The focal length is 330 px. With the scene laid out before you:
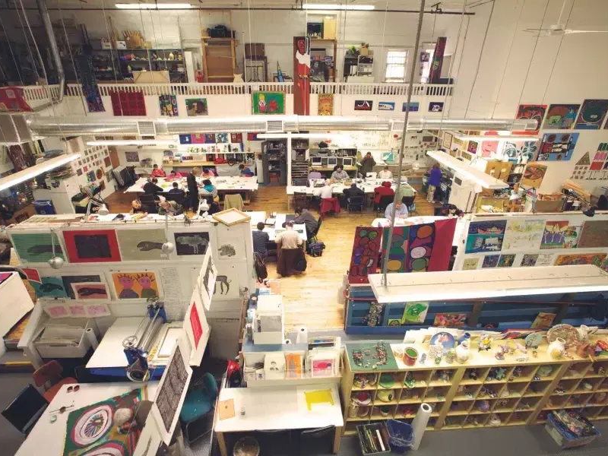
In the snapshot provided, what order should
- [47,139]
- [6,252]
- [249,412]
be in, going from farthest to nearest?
[47,139] → [6,252] → [249,412]

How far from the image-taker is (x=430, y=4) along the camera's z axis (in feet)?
36.8

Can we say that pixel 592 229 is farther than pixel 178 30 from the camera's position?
No

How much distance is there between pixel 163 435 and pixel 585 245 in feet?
23.0

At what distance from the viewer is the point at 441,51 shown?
39.0 ft

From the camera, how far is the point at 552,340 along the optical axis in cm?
436

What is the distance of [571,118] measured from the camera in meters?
9.04

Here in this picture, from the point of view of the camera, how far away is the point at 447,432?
14.7ft

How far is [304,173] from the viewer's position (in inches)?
463

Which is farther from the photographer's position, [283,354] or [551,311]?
[551,311]

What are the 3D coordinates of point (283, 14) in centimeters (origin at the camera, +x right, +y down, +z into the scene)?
(-73, -761, 1170)

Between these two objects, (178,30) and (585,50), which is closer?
(585,50)

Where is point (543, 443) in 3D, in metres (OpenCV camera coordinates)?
(3.12, 2.81, 4.38)

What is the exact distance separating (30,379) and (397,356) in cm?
555

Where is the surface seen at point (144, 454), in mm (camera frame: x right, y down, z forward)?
(-1214, 1726, 2476)

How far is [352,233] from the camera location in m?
9.14

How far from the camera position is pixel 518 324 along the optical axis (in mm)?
5951

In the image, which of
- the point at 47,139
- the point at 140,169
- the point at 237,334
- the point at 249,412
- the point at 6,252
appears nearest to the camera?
the point at 249,412

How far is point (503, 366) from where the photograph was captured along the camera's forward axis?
13.7 ft

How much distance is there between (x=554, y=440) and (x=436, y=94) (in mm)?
10025

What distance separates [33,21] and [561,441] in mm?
17359

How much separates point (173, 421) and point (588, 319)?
22.7 feet

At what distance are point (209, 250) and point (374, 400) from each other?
280 centimetres
